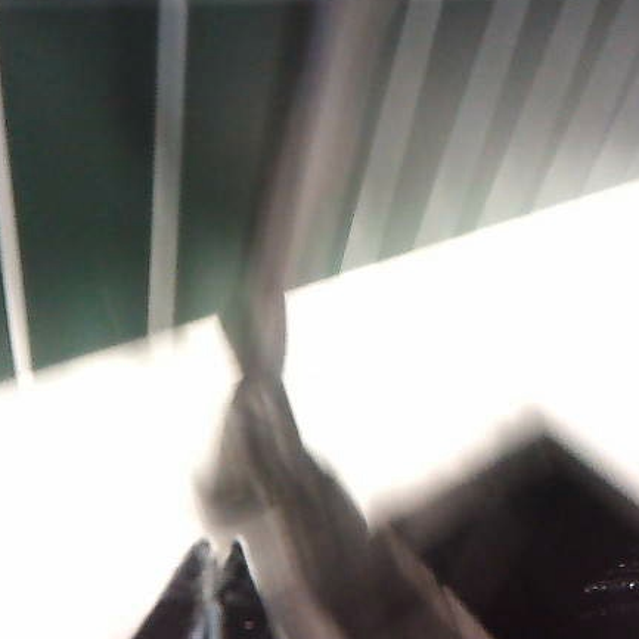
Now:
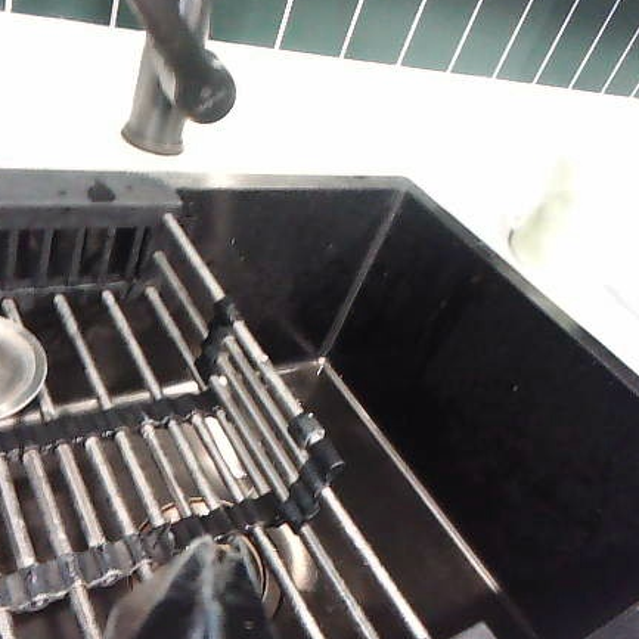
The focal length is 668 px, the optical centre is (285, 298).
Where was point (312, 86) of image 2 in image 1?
[393, 324]
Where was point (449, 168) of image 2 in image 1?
[575, 380]
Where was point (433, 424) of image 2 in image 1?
out of view
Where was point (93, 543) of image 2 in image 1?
out of view
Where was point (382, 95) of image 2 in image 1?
[471, 297]
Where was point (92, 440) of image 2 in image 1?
out of view
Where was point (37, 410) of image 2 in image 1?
out of view
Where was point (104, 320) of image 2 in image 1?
out of view
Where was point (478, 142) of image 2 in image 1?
[585, 306]
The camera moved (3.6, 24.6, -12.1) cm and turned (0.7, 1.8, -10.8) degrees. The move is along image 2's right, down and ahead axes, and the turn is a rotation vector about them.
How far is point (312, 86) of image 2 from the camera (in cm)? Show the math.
Same point in image 1: (393, 324)
Lens distortion: small
With the camera's turn undone = (393, 324) rotated by (-0.7, -1.8, 10.8) degrees = (364, 350)
Disparity in y = 350 - 86 = 264 px
Pixels from centre = 350 - 298 = 52 px
Depth = (focal length * move down - pixels from centre * move ahead) / disparity = (668 * 24.6 - 52 * (-12.1)) / 264 = (16432.8 - (-629.2)) / 264 = 17062 / 264 = 64.6 cm
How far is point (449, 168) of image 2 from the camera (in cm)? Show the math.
Same point in image 1: (575, 380)
Lens distortion: small
With the camera's turn undone = (575, 380) rotated by (-0.7, -1.8, 10.8) degrees = (530, 438)
Disparity in y = 438 - 168 = 270 px
Pixels from centre = 438 - 298 = 140 px
Depth = (focal length * move down - pixels from centre * move ahead) / disparity = (668 * 24.6 - 140 * (-12.1)) / 270 = (16432.8 - (-1694)) / 270 = 18126.8 / 270 = 67.1 cm
